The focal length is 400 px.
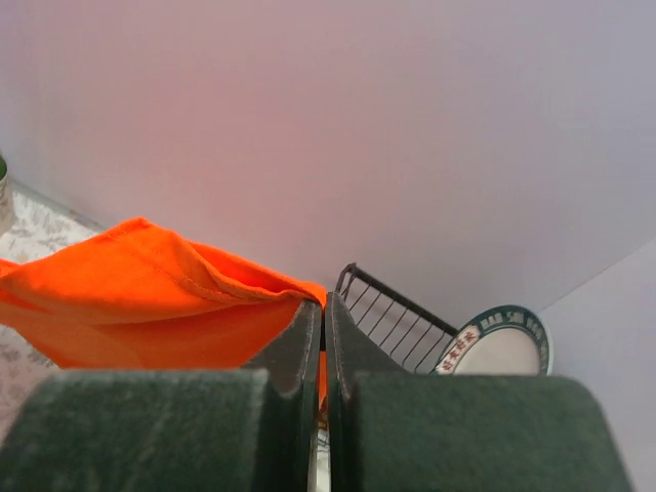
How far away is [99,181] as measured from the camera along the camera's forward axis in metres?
0.681

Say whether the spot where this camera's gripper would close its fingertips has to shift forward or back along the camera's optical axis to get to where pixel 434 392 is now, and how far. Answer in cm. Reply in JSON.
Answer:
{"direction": "back", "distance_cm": 11.6}

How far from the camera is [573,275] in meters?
0.562

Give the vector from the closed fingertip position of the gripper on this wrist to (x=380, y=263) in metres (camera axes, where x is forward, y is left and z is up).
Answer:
(0.490, -0.084, -0.002)

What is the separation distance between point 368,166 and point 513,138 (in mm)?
181

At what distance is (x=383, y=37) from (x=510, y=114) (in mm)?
171

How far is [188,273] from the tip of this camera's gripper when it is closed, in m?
0.056

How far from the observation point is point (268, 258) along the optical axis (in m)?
0.690

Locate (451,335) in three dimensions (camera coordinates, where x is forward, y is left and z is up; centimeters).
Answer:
(60.4, -18.5, -12.8)

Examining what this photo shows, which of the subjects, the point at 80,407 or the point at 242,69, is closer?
the point at 80,407

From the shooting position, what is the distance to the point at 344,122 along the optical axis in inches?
20.36

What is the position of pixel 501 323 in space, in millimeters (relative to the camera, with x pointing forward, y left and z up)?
(542, -234, -98)

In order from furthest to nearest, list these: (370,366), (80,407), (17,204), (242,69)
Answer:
1. (17,204)
2. (242,69)
3. (370,366)
4. (80,407)

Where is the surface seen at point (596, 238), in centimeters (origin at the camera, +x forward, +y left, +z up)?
(52.3, -35.1, 1.6)

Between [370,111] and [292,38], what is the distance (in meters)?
0.125

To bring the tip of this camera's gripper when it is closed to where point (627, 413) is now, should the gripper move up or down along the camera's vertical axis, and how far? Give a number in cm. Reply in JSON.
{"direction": "down", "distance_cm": 14.7}

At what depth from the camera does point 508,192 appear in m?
0.519

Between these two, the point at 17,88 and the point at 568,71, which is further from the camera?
the point at 17,88

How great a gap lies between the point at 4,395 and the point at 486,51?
719 mm

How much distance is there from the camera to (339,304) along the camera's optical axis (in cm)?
13.0

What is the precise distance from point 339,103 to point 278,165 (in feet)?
0.426

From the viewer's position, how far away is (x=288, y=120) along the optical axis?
534mm

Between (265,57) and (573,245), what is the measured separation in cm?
47.0

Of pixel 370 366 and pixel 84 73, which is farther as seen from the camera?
pixel 84 73

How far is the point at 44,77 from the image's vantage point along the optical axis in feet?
1.924

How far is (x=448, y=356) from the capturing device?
591 millimetres

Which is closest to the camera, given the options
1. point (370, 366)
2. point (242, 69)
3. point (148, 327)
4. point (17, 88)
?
point (370, 366)
